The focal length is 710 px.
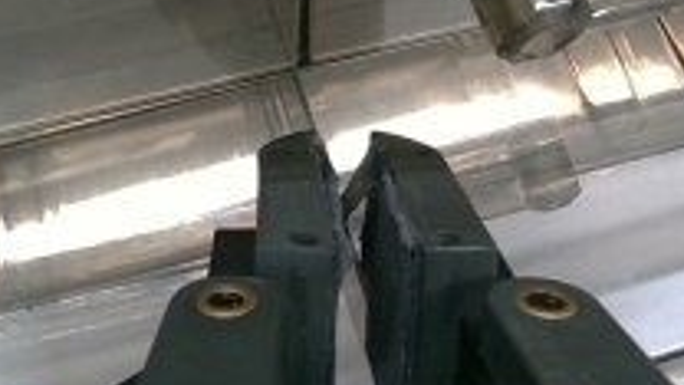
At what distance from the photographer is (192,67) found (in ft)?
0.24

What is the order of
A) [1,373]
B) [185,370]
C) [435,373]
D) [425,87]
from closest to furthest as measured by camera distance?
[185,370] → [435,373] → [1,373] → [425,87]

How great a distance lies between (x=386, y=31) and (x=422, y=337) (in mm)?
35

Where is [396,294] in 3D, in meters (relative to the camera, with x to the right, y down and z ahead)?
(0.006, 0.012, 0.084)

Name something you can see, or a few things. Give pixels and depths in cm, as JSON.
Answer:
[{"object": "box", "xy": [90, 37], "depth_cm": 7.3}]

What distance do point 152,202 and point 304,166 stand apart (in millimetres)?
64

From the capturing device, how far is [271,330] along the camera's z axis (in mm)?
68

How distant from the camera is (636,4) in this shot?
0.267ft

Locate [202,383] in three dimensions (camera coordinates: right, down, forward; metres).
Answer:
(-0.012, 0.016, 0.060)

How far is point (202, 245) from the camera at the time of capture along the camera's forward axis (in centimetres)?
15.0

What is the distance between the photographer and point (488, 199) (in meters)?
0.15

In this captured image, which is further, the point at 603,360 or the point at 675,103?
the point at 675,103

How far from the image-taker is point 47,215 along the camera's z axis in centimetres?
15.0

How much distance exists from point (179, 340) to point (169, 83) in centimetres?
2.7

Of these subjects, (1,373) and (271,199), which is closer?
(271,199)

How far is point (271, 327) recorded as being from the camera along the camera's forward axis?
0.223 ft

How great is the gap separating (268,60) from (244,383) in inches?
1.36

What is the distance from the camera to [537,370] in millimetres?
64
